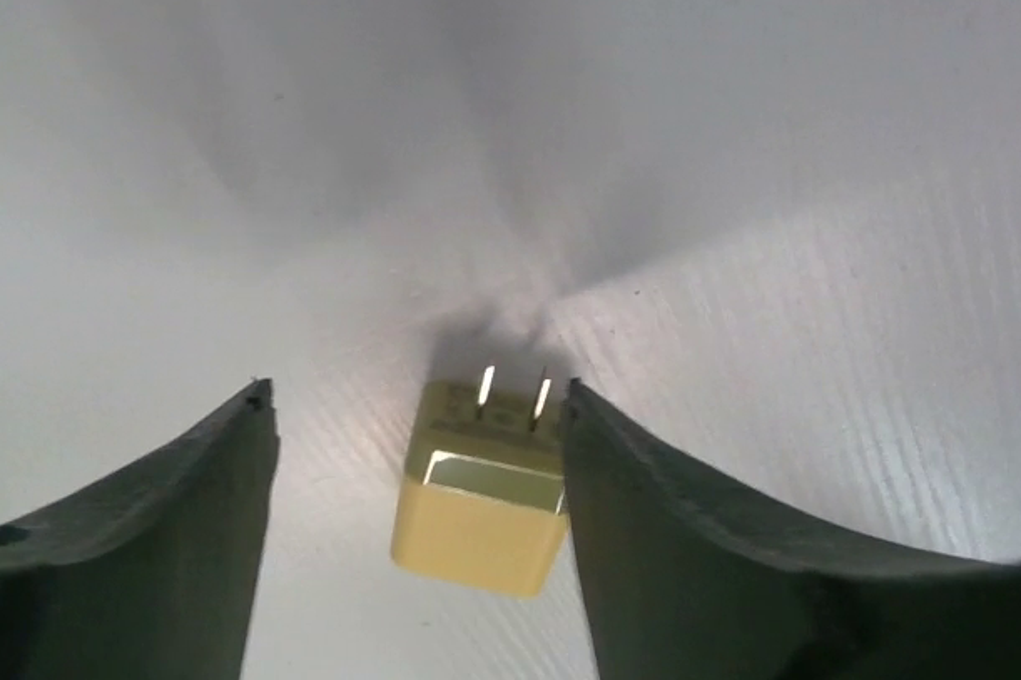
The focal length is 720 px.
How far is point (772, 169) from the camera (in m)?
0.153
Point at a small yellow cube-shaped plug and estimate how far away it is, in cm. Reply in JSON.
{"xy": [483, 503], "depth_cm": 16.8}
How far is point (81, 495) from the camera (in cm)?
8.9
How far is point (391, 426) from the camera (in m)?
0.195
